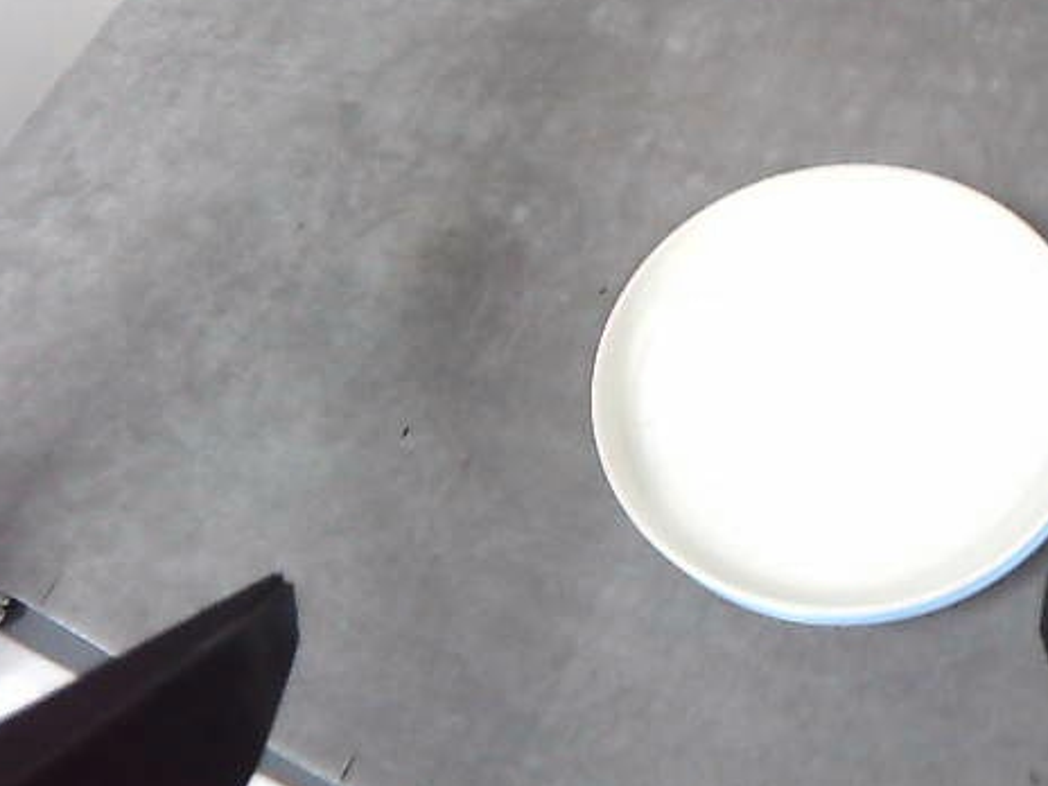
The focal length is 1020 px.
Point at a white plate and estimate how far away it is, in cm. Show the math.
Location: (848, 387)
Edge pixels: (677, 566), (1022, 221)
Apparent span = sqrt((1022 - 677)**2 + (566 - 221)**2) = 488 px
Actual span ~ 20.0 cm
Depth = focal length * actual span / apparent span = 1020 * 20.0 / 488 = 41.8 cm
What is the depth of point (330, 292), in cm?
56.8
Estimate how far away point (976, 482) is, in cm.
39.6
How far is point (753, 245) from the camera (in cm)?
47.0
